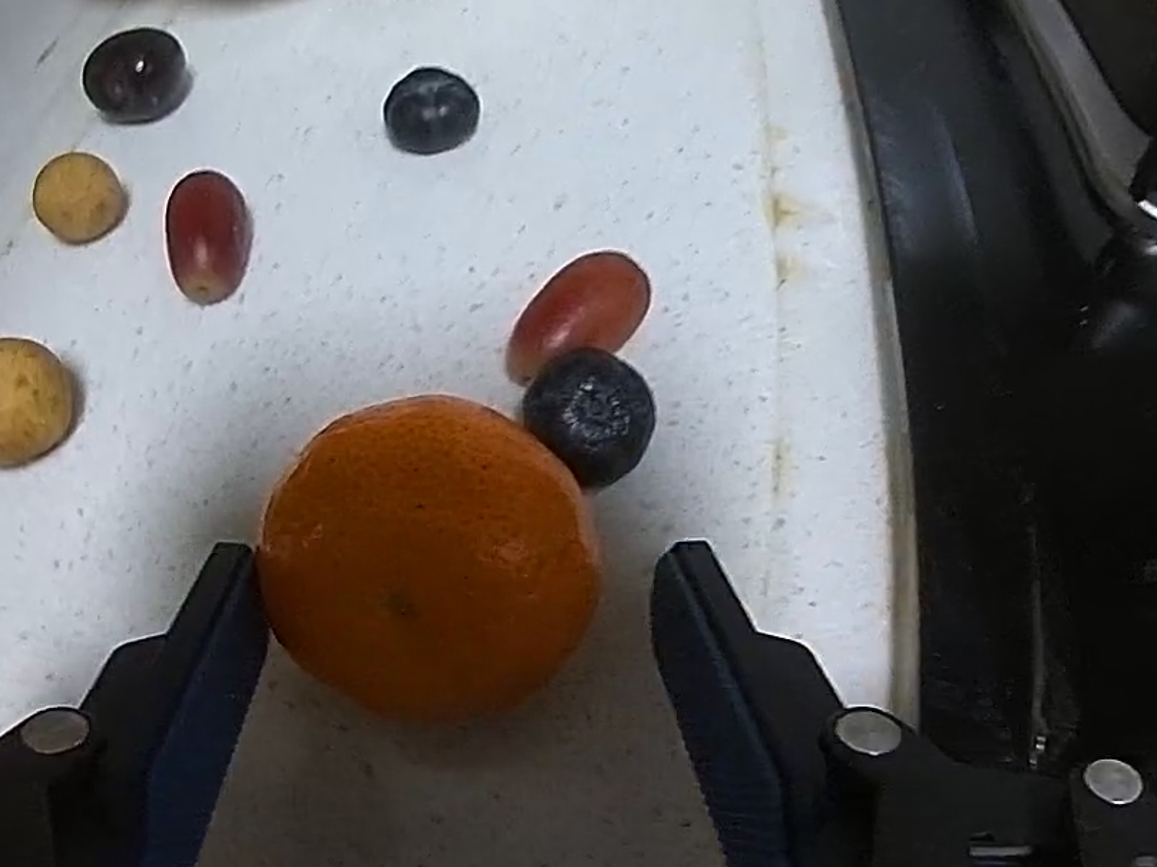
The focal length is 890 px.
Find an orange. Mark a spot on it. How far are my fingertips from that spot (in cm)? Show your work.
Where the fingertips would meet: pixel (466, 564), depth ≈ 12.9 cm
Orange: pixel (427, 556), depth ≈ 10.1 cm
Forward = object depth - fingertip depth = 10.1 - 12.9 = -2.8 cm
Right of the fingertips ≈ -0.5 cm
Down from the fingertips ≈ -0.9 cm
Total distance = sqrt(forward^2 + right^2 + down^2) = sqrt((-2.8)^2 + (-0.5)^2 + (-0.9)^2) = 3.0 cm
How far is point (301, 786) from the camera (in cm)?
11.8
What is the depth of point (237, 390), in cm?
16.8
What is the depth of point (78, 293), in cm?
19.3
